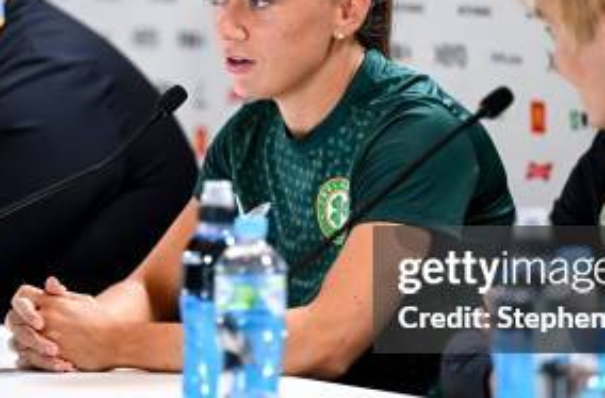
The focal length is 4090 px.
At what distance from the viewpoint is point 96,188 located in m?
7.77

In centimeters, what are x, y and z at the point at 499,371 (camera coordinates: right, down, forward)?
(21, 18, 433)

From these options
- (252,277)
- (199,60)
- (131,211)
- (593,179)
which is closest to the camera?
(252,277)

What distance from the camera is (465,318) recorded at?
19.9ft

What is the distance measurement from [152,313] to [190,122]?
3789mm

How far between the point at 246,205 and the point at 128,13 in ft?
13.5

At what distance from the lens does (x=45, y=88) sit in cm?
787

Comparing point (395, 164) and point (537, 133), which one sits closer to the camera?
point (395, 164)

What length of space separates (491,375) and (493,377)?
1.6 inches

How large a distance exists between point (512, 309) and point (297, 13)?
1.96 metres

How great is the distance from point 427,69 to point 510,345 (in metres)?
5.03

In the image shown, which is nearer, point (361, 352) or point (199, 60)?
point (361, 352)

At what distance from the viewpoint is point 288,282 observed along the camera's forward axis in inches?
245

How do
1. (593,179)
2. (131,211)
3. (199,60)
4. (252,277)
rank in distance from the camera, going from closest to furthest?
1. (252,277)
2. (593,179)
3. (131,211)
4. (199,60)

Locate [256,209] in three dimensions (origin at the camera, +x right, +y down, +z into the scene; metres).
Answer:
(-0.07, 0.02, 6.29)

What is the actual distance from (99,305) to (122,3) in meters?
4.78

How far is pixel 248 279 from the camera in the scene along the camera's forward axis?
4.68 metres

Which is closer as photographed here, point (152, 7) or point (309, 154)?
point (309, 154)

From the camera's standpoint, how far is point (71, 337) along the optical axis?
19.0ft

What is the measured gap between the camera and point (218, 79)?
10.3 m

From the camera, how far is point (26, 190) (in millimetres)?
7595

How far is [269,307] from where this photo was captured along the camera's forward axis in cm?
471

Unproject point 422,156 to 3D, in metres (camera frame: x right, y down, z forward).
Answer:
(0.16, -0.06, 5.39)
